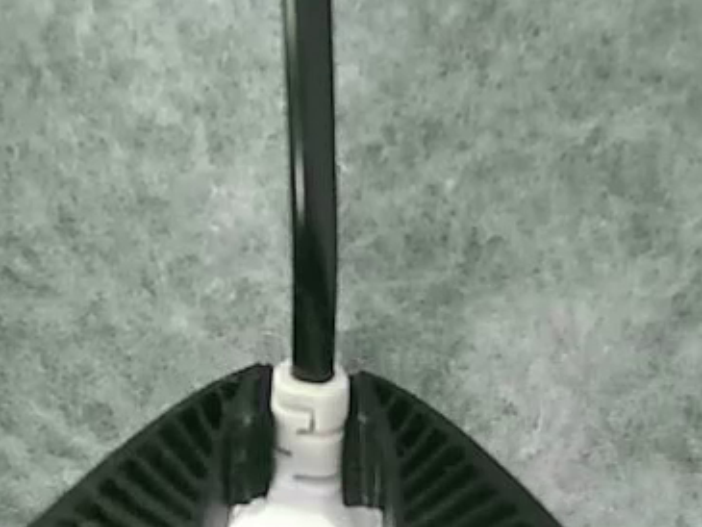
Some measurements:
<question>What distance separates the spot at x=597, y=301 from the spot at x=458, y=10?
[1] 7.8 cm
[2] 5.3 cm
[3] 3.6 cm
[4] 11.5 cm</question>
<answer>2</answer>
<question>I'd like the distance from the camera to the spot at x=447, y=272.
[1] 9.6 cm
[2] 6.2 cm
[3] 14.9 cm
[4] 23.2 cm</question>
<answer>3</answer>
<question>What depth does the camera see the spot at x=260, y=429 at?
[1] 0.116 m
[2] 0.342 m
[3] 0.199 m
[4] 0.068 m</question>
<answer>1</answer>
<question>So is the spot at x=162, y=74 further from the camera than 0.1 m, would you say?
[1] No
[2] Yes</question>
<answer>2</answer>
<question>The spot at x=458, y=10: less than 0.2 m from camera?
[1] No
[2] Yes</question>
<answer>2</answer>
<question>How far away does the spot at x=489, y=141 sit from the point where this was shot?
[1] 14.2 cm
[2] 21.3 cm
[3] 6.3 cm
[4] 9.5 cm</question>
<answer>1</answer>
